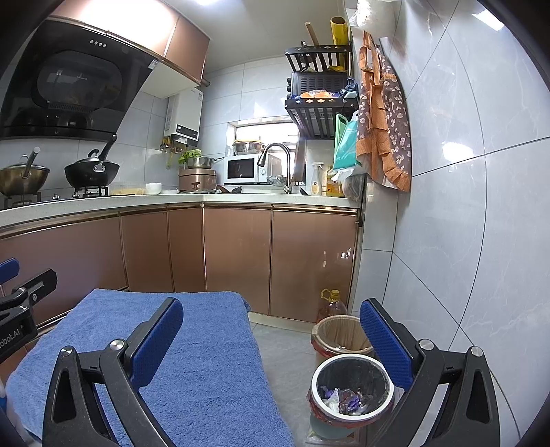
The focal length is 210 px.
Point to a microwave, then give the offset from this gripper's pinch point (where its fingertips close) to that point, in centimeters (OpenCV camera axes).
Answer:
(241, 169), offset (-25.7, -61.7, 155.5)

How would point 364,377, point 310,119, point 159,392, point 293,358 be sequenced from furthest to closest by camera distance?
point 310,119 > point 293,358 > point 364,377 > point 159,392

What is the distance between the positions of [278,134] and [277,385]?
1.794 metres

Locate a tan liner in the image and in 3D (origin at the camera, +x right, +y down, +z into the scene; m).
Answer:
(340,335), at (0.322, 0.453, 0.881)

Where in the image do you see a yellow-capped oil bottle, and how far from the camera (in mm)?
(332, 304), 985 mm

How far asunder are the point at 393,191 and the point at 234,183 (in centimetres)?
129.2

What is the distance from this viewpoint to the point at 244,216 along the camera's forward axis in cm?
116.3

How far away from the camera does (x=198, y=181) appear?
1.500 metres

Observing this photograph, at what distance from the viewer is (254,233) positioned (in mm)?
1160

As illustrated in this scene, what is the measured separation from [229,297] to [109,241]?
52.4 centimetres

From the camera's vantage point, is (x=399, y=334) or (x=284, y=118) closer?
(x=399, y=334)

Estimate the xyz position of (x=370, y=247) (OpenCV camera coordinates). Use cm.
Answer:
(41.1, 3.6, 81.8)

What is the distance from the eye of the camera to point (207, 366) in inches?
13.84

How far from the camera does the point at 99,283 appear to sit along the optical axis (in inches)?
23.47

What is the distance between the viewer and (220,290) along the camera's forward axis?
4.281 ft

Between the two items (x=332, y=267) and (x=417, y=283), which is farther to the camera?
(x=332, y=267)

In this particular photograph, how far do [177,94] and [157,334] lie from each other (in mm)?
1882

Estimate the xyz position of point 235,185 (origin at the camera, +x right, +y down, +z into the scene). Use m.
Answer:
(-0.304, -0.449, 1.719)

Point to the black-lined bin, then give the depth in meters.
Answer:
[352, 385], 0.556 meters

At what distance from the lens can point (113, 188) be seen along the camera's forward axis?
1.029m

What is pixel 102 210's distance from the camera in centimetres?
58.7
